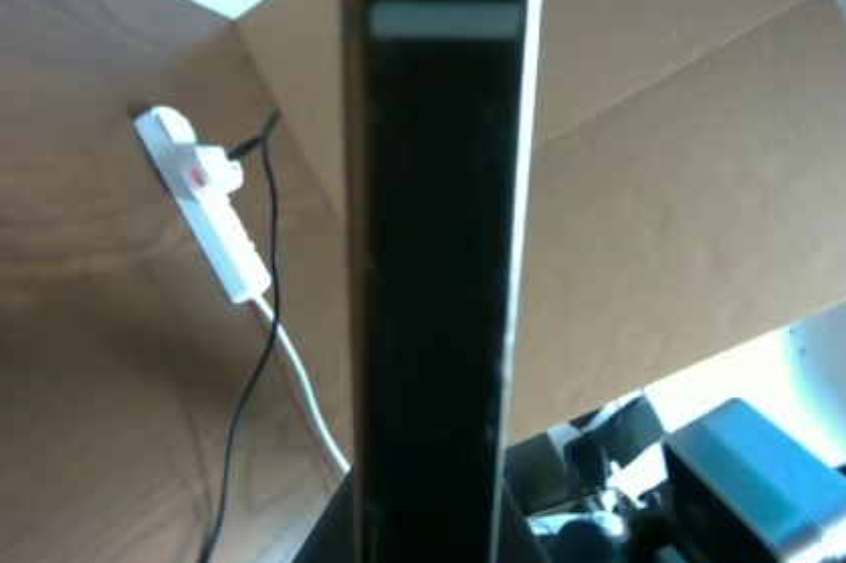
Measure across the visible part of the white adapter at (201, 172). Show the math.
Actual span ≈ 20.2 cm
Edge pixels: (165, 108), (266, 287)
Span in pixels = √((266 - 165)² + (287 - 108)²) = 206 px
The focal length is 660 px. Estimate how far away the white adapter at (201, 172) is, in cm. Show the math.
Distance from the camera = focal length · actual span / span in pixels = 660 · 20.2 / 206 = 64.7 cm
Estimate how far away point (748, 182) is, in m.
0.898
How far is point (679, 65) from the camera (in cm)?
89.1
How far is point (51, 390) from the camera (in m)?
0.402
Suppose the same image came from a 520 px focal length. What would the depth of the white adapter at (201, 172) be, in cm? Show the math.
Distance from the camera = focal length · actual span / span in pixels = 520 · 20.2 / 206 = 51.0 cm
